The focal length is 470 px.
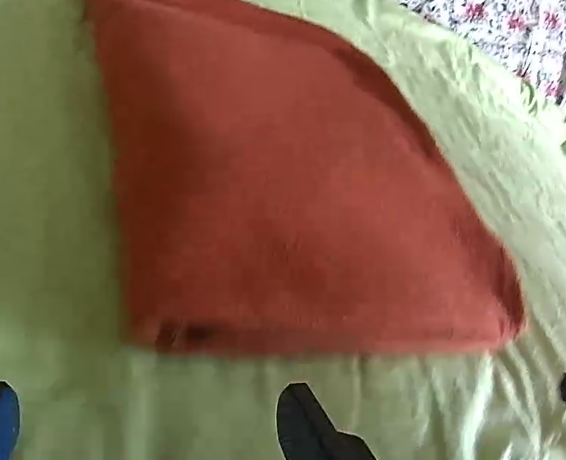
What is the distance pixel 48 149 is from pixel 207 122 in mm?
74

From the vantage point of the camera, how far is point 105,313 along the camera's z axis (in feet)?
0.518

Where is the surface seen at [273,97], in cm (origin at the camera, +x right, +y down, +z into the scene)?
(-0.3, -7.2, 24.9)

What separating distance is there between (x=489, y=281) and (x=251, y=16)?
0.260m

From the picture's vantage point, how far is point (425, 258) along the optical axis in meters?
0.234

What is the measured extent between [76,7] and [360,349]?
0.306 metres

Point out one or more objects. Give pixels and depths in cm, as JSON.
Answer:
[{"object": "folded rust-red garment", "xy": [277, 182], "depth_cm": 20.5}]

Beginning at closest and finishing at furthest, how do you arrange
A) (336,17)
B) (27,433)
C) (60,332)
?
(27,433), (60,332), (336,17)

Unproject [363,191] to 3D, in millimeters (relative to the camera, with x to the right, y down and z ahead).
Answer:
(42, -20, 240)

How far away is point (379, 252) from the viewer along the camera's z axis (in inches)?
8.47

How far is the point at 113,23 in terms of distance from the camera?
25.5 cm

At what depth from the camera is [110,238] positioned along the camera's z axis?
181 millimetres

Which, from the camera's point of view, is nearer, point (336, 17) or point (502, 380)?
point (502, 380)

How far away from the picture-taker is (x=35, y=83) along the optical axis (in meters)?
0.220

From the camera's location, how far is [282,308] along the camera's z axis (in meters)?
0.169

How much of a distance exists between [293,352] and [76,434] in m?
0.092

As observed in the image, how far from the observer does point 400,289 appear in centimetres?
20.8

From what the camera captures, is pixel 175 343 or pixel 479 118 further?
pixel 479 118
